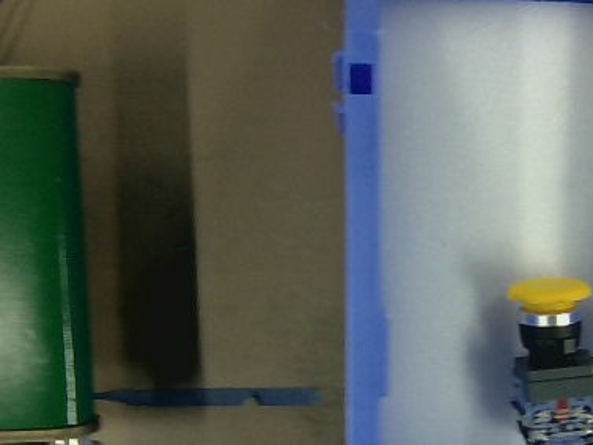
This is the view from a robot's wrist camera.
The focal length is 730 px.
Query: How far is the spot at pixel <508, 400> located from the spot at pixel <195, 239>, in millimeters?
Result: About 182 millimeters.
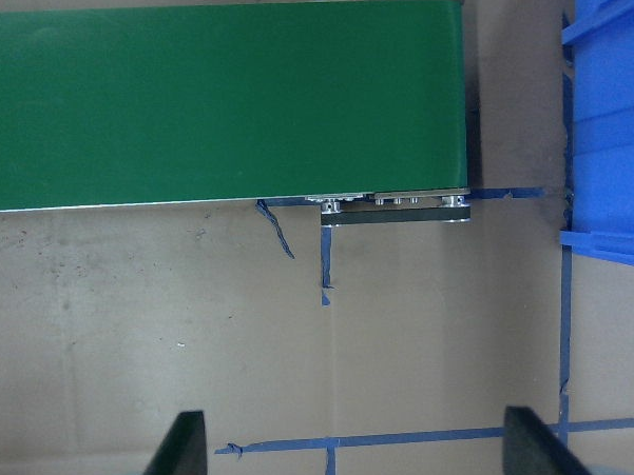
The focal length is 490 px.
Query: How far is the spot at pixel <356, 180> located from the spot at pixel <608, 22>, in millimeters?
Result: About 252 millimeters.
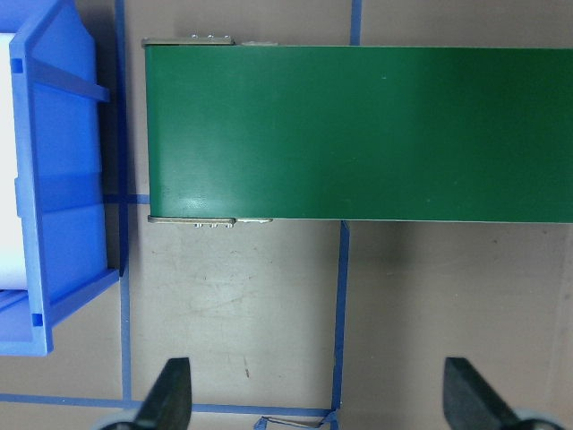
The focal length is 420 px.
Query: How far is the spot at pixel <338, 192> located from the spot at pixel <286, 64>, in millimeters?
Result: About 120 millimeters.
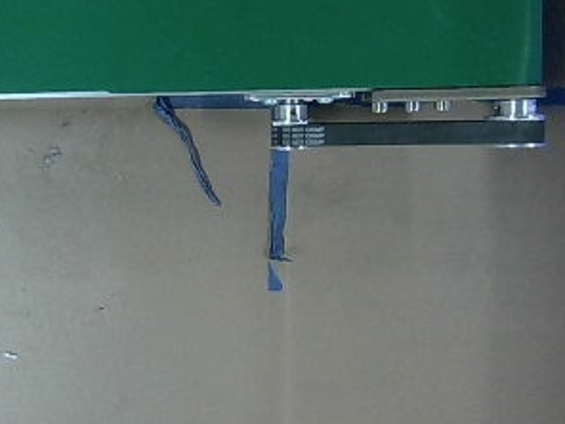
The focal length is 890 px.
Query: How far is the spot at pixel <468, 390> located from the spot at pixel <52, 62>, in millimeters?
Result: About 279 millimeters.
